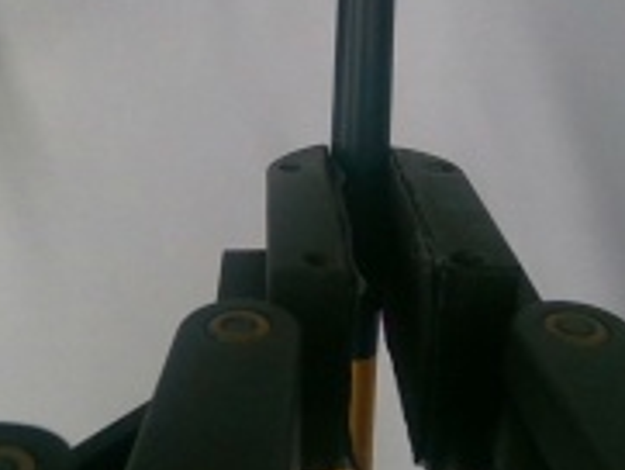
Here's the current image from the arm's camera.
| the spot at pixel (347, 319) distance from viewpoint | 0.078 m |
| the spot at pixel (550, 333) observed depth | 0.074 m |
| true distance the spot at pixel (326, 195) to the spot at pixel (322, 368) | 0.022 m |
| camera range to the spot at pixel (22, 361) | 0.238 m |
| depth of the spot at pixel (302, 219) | 0.086 m |
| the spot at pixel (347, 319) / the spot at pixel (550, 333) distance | 0.020 m |
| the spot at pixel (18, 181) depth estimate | 0.221 m |
